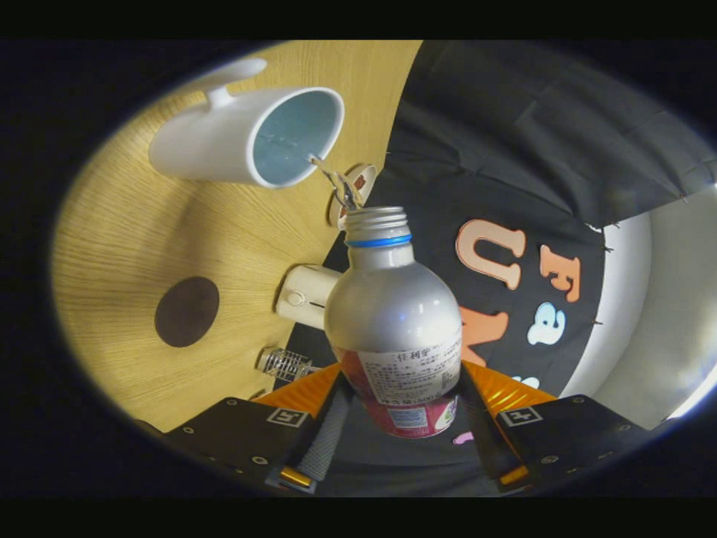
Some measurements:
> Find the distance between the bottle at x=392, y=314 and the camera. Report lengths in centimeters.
9.1cm
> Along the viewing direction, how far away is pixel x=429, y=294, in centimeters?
9.6cm
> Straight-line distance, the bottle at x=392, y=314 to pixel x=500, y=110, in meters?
0.830m
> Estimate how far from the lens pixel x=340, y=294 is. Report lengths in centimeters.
10.5cm
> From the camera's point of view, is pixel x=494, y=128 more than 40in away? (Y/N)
N
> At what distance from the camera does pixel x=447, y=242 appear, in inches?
31.9in
